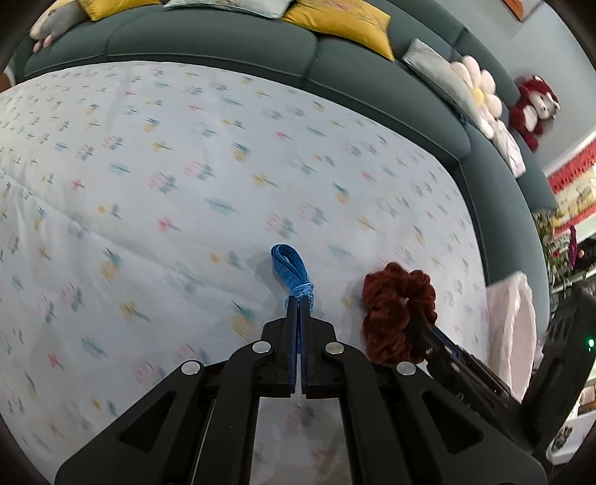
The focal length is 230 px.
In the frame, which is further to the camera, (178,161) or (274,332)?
(178,161)

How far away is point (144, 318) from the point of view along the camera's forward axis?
112mm

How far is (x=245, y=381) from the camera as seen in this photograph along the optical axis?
0.060 metres

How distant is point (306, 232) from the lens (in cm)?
17.5

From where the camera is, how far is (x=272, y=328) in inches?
3.68

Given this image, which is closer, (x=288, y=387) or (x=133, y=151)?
(x=288, y=387)

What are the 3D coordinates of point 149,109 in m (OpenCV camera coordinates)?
(-0.152, -0.136, 0.167)

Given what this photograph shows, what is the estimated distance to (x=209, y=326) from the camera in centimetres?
12.5

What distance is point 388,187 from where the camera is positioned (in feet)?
0.768

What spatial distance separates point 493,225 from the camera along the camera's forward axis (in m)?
0.553

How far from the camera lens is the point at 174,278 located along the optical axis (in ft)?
0.420

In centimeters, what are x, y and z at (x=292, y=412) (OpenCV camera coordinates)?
(-0.4, 11.0, 12.0)

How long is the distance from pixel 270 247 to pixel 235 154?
0.289 feet

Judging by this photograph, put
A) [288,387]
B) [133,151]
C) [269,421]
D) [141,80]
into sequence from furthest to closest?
[141,80], [133,151], [269,421], [288,387]

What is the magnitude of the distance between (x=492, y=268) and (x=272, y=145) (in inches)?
28.36

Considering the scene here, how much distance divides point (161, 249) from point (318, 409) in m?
0.150

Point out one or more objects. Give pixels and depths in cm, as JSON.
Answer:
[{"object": "floral sheet", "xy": [186, 224], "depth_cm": 14.4}]

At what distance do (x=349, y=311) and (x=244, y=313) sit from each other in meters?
0.076
